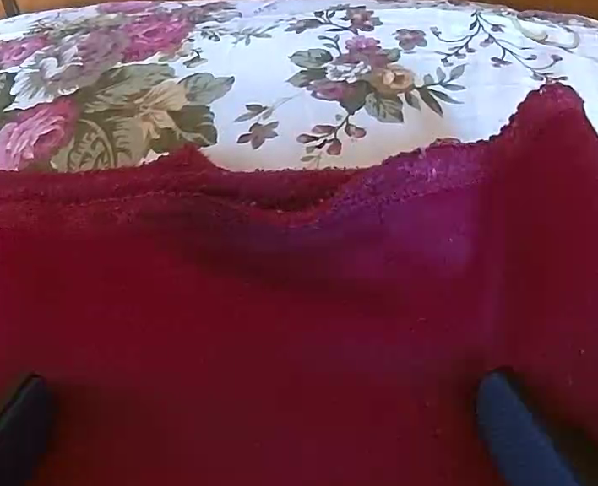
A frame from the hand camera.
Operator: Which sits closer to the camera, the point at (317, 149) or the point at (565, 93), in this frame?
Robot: the point at (565, 93)
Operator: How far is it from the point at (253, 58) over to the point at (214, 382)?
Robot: 18.1cm
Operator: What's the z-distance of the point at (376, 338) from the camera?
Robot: 12.1cm
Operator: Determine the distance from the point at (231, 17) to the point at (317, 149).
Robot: 14.7cm
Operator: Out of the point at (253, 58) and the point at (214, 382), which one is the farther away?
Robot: the point at (253, 58)
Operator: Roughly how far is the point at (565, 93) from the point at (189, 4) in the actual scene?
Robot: 27.4cm
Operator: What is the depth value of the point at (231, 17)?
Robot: 29.1cm
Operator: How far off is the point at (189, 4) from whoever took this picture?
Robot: 32.5cm
